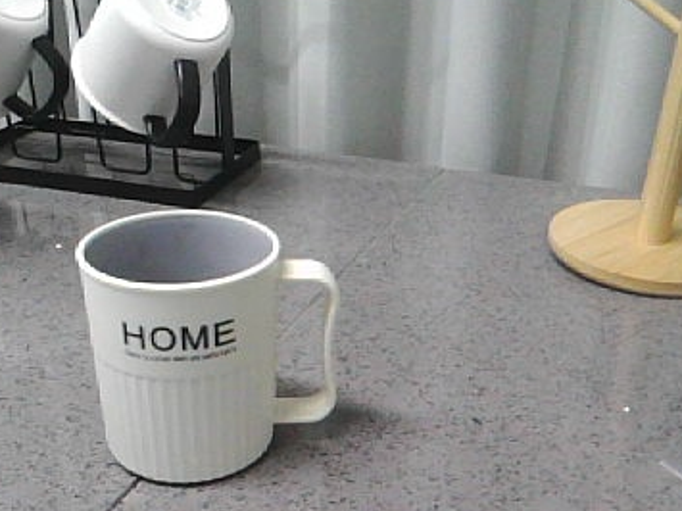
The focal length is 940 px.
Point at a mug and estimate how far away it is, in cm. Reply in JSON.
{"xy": [152, 369], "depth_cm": 37.3}
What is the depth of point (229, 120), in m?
0.73
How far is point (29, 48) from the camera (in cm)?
68.4
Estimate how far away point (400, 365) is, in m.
0.49
